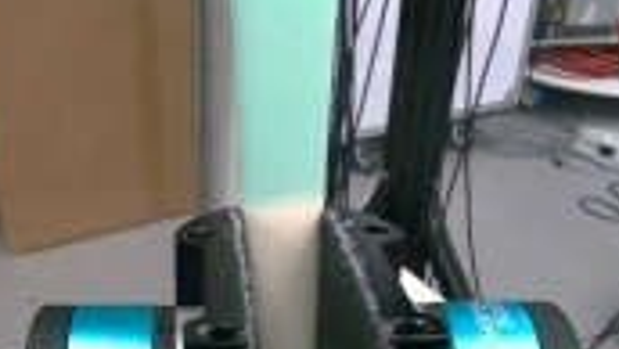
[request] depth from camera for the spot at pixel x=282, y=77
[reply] 0.096 m
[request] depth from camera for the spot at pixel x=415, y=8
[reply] 1.341 m
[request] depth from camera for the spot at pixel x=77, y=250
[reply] 1.852 m
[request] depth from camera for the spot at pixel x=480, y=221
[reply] 2.133 m
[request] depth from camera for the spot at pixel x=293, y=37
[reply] 0.095 m
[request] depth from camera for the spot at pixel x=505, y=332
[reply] 0.080 m
